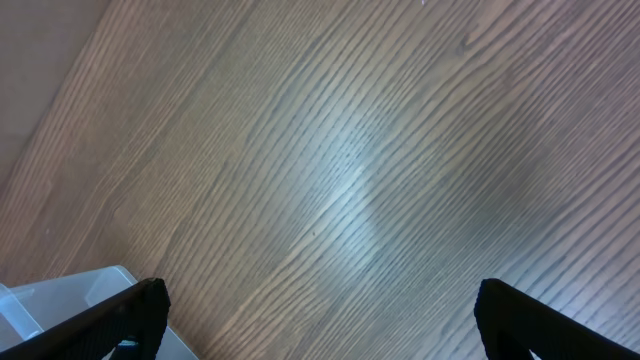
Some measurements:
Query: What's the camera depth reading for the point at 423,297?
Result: About 32.0 cm
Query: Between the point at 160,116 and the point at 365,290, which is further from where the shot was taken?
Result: The point at 160,116
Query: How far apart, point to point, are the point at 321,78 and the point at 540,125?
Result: About 21.1 cm
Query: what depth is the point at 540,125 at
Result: About 28.9 cm
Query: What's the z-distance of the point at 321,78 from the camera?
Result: About 34.0 cm
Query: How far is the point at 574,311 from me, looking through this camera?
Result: About 28.7 cm
